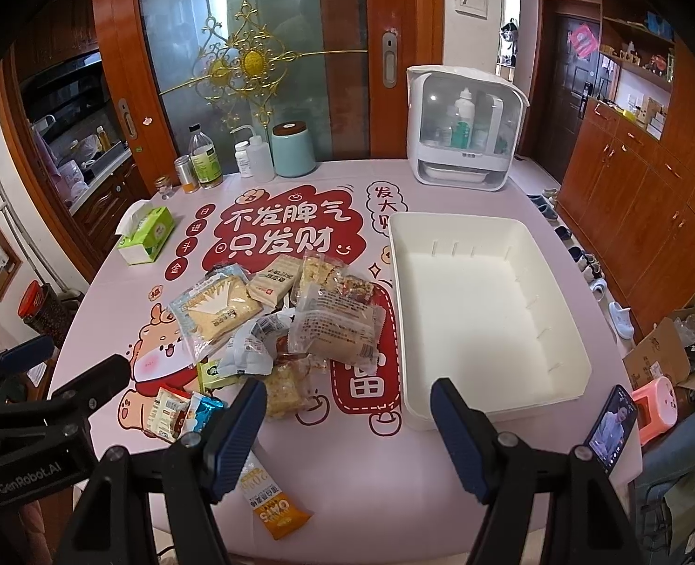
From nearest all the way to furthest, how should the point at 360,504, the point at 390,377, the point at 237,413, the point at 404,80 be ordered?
1. the point at 237,413
2. the point at 360,504
3. the point at 390,377
4. the point at 404,80

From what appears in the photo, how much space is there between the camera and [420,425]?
272 millimetres

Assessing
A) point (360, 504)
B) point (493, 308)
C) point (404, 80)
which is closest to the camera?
point (360, 504)

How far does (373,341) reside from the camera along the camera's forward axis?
1.171 ft

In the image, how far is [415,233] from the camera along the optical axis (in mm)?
465

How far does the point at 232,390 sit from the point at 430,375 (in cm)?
27.0

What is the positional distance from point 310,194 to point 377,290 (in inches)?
13.11

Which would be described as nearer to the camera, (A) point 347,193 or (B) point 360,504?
(B) point 360,504

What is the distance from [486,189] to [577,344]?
0.495 meters

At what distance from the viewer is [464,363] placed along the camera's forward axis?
35.8cm

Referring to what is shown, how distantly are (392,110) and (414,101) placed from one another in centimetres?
18.6

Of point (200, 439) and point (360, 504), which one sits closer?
point (200, 439)

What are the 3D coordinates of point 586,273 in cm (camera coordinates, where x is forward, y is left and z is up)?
(137.4, -155.7, 9.8)

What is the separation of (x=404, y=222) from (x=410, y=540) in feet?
1.477

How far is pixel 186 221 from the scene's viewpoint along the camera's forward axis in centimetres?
63.6

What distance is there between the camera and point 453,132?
0.574 meters

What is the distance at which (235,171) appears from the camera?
80.5 cm

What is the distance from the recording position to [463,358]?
1.193 feet

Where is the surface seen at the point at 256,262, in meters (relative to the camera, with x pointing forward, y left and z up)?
(0.511, 0.168, 0.038)

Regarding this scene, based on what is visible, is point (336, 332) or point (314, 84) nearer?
point (336, 332)

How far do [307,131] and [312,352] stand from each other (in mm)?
575

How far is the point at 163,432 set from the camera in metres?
0.288

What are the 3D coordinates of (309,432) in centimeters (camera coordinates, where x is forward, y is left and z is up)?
(31.1, 4.7, -18.2)
